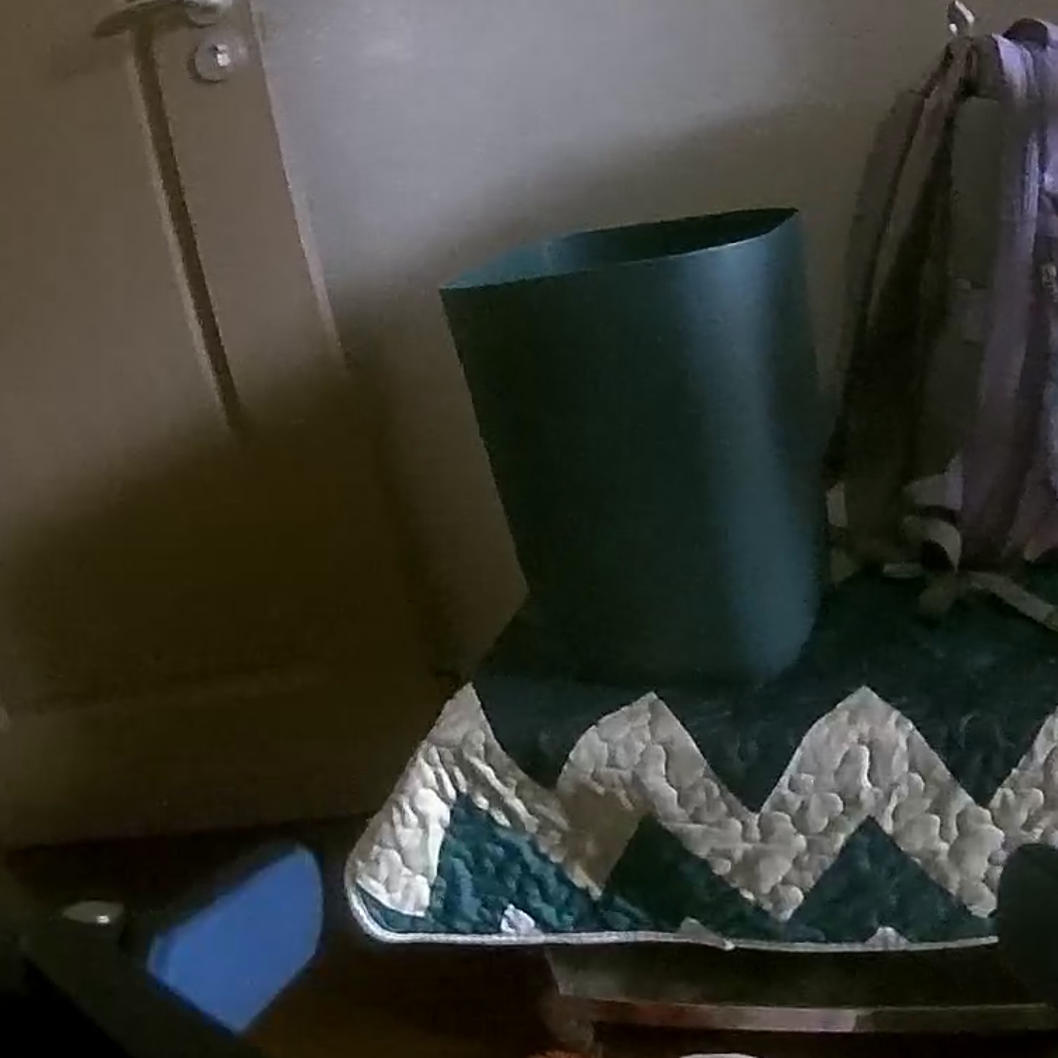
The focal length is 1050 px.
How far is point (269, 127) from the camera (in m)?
0.908
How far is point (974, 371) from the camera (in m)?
0.687
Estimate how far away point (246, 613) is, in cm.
115.0
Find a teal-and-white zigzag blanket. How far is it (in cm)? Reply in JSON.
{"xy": [853, 801], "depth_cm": 63.5}
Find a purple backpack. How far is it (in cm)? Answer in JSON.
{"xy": [1033, 231], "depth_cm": 63.4}
